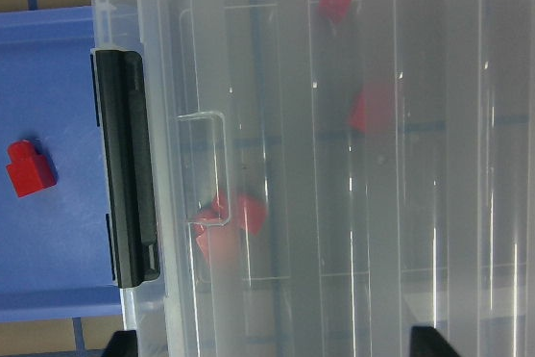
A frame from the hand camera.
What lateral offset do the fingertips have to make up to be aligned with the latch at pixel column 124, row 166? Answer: left: 9.5 centimeters
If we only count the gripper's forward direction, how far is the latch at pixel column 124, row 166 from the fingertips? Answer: about 16.6 centimeters
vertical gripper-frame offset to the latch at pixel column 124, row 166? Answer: up: 4.7 centimeters
